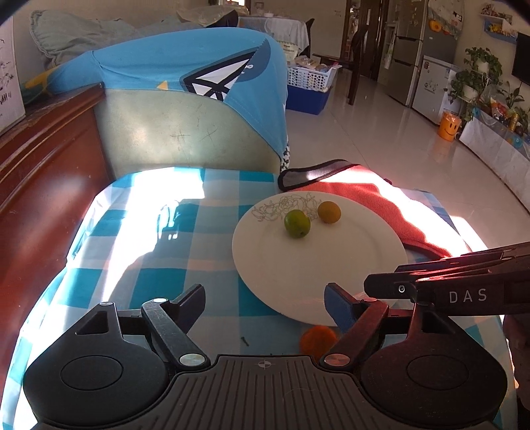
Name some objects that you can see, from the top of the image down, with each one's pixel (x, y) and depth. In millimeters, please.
dark wooden chair: [353, 64], 1797 mm
white plastic basket: [304, 78], 1455 mm
small white refrigerator: [431, 99], 1963 mm
blue storage box: [311, 102], 1575 mm
orange bucket: [450, 123], 1623 mm
orange fruit: [329, 212], 301 mm
green fruit: [297, 225], 286 mm
red cloth: [416, 225], 294 mm
white oval plate: [291, 276], 250 mm
orange fruit: [317, 340], 182 mm

